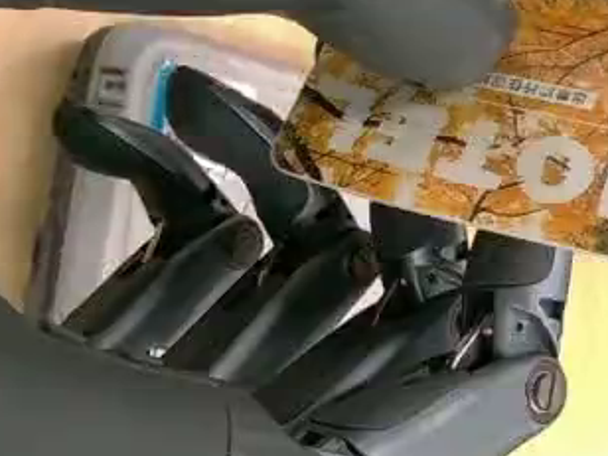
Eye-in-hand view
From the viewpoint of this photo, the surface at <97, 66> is 23 cm away.
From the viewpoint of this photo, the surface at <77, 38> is 25 cm away.
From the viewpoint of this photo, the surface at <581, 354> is 35 cm away.
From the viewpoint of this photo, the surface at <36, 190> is 25 cm away.
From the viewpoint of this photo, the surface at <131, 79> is 23 cm away.
